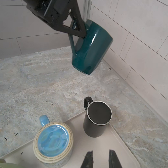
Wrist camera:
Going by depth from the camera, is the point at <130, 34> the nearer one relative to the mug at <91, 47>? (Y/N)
N
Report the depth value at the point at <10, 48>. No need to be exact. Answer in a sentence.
That's 621 mm.
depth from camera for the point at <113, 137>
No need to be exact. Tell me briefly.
About 368 mm.
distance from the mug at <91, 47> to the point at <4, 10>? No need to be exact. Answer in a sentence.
The distance is about 463 mm.
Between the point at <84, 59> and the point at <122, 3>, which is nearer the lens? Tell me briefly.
Should be the point at <84, 59>.
